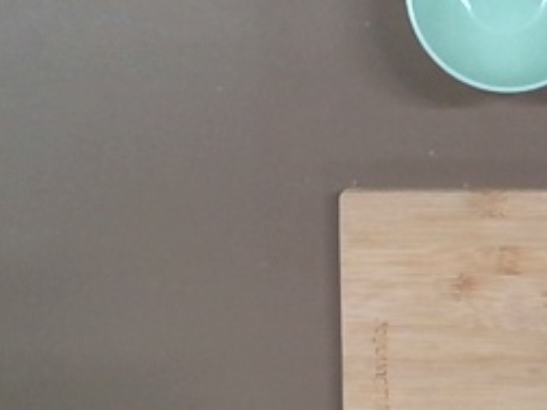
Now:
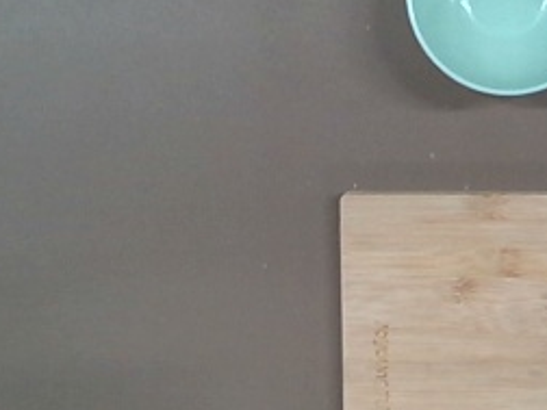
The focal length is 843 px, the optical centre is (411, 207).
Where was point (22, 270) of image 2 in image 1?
[21, 267]
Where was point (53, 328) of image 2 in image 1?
[51, 326]
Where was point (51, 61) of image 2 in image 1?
[49, 58]
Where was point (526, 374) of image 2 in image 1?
[525, 372]
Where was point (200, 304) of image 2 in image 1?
[199, 302]
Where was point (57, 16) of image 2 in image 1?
[55, 13]
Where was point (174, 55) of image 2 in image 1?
[173, 52]
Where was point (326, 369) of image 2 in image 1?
[325, 367]
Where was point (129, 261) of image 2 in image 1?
[127, 259]
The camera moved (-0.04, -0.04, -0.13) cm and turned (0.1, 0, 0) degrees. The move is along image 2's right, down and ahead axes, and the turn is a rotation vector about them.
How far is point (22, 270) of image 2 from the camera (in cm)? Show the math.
Same point in image 1: (21, 267)
Lens distortion: small
With the camera's turn undone = (21, 267) rotated by (-0.1, 0, 0) degrees = (21, 268)
Shift in y = 268 - 270 = -2 px, too small to triangulate
Estimated depth ≈ 58.8 cm
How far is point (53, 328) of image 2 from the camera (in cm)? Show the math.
Same point in image 1: (51, 326)
Lens distortion: small
With the camera's turn undone = (51, 326) rotated by (-0.1, 0, 0) degrees = (51, 328)
Shift in x = 51 - 53 = -2 px, too small to triangulate
Estimated depth ≈ 59.3 cm
